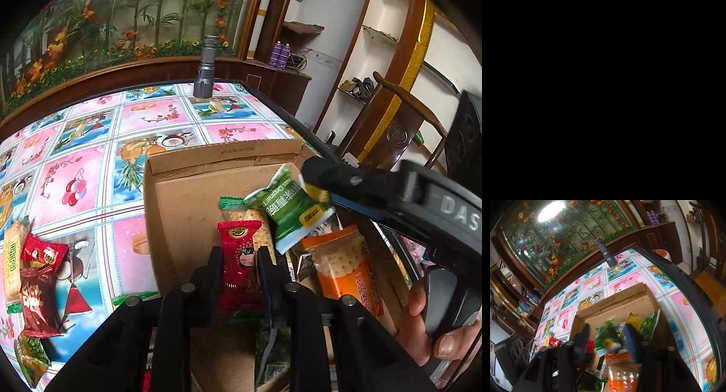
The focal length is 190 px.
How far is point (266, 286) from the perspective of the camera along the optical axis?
0.085m

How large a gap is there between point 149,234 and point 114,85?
1161 millimetres

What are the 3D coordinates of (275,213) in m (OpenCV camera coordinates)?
(0.028, 0.009, 0.148)

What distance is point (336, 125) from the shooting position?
117.2 centimetres

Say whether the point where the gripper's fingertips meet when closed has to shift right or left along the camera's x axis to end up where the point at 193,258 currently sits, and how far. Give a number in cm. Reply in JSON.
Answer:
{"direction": "left", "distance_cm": 4.0}

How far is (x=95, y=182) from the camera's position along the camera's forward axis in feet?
0.573

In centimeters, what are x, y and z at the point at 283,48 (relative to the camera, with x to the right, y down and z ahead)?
(31.1, -111.8, 95.8)

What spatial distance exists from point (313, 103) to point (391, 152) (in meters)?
1.024

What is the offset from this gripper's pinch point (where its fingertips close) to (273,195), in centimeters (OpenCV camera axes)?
(2.8, -4.1, 2.3)

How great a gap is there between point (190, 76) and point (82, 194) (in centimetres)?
116.0

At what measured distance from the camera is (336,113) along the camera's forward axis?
1086 mm

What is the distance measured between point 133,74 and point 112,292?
1.172 meters

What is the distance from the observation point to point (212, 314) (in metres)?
0.069

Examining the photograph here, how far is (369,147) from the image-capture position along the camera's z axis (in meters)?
0.971

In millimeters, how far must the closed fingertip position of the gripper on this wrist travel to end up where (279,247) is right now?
33

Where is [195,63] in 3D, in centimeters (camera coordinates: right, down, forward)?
(-28.5, -89.1, 90.9)

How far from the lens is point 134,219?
16.0 centimetres

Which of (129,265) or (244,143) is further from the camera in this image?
(244,143)

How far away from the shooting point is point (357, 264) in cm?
12.8

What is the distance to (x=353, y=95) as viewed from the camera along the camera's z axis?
86.3 centimetres

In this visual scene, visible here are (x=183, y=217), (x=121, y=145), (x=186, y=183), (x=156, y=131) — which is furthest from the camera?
(x=156, y=131)

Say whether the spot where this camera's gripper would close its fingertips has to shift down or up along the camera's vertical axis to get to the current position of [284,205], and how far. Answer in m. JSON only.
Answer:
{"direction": "up", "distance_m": 0.033}

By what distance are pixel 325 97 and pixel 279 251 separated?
154.6 centimetres

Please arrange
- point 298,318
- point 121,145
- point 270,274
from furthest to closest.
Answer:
point 121,145, point 270,274, point 298,318

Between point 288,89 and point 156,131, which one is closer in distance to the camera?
point 156,131

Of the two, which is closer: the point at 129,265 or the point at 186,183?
the point at 129,265

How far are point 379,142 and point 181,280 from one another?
84.2 centimetres
